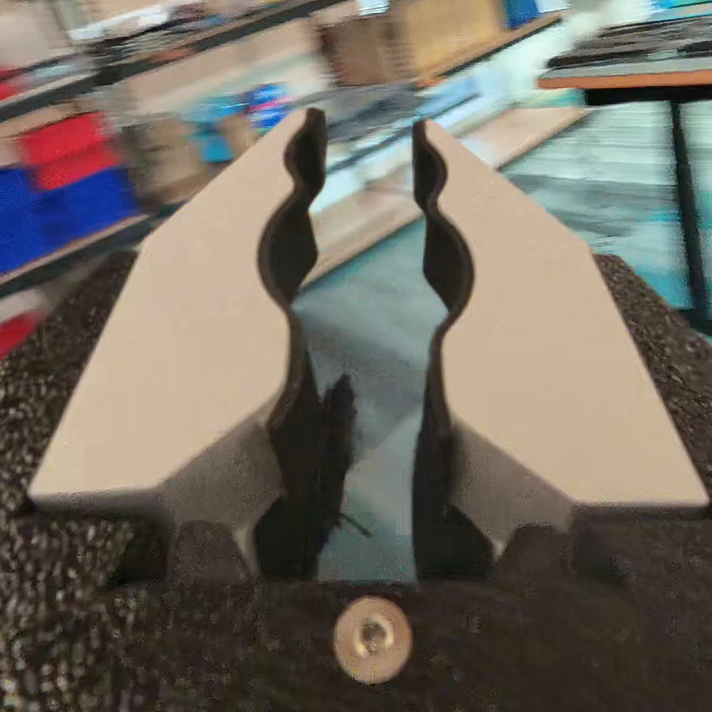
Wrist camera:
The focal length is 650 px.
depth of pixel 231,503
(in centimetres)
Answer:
7.5 centimetres.
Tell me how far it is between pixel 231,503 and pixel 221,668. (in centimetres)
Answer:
2.1 centimetres.
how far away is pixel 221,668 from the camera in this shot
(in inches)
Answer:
2.2 inches.
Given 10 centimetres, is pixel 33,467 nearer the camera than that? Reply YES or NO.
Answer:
YES.
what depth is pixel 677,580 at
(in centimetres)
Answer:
6.3 centimetres.
